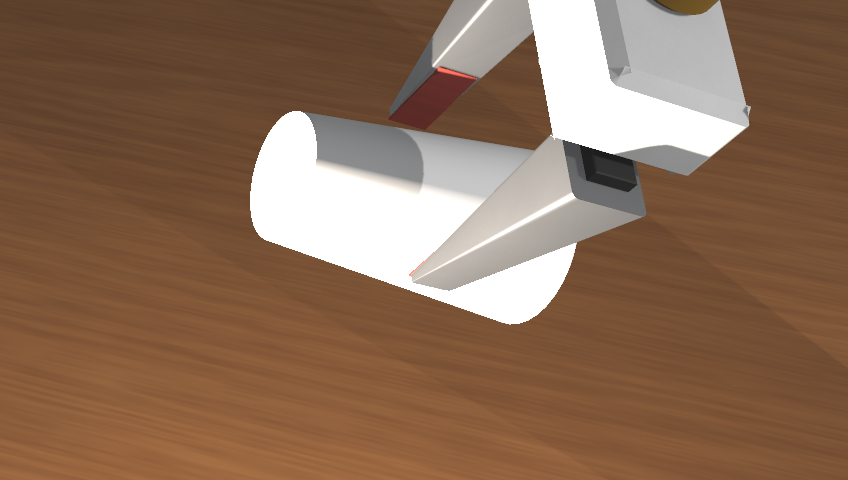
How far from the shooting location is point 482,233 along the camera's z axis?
68.2 centimetres

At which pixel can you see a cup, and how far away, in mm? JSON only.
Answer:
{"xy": [392, 205], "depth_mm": 717}

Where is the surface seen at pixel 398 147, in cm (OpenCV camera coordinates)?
(-1.0, -3.5, 72.6)

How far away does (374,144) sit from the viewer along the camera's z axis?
2.364ft

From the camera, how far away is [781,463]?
45.14 inches

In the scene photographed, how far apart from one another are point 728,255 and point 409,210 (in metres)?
0.610

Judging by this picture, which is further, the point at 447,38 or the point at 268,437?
the point at 268,437

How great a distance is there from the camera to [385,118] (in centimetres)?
141.9

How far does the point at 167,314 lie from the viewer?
126.0cm

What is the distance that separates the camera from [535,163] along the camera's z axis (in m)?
0.659

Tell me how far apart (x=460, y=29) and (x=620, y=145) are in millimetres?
113

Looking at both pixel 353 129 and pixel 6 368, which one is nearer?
pixel 353 129

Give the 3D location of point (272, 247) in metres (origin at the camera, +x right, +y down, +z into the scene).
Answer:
(-0.104, 0.005, 1.309)

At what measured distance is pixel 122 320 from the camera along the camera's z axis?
125.6 cm

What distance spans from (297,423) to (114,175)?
289mm

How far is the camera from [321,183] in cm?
70.4

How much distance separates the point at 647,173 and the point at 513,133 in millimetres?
106

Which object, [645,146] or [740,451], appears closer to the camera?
[645,146]
